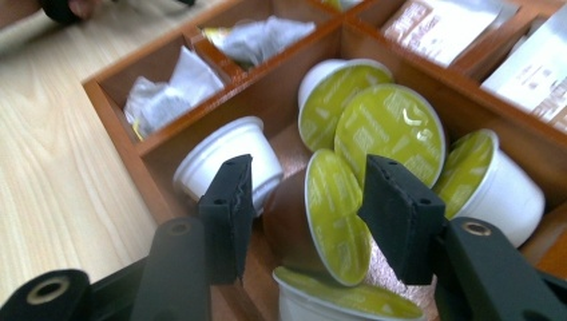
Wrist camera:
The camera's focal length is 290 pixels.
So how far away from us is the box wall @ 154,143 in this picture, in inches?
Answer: The box wall @ 154,143 sits about 5.0 inches away.
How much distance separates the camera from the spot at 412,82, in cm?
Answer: The spot at 412,82 sits about 13.6 centimeters away.
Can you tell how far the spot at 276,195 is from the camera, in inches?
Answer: Somewhere near 4.2 inches.
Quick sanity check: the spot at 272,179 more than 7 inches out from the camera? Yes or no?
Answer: No.
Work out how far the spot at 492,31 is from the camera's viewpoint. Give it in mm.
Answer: Approximately 137 millimeters.
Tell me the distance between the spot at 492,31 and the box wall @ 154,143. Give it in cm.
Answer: Around 16.5 centimeters.
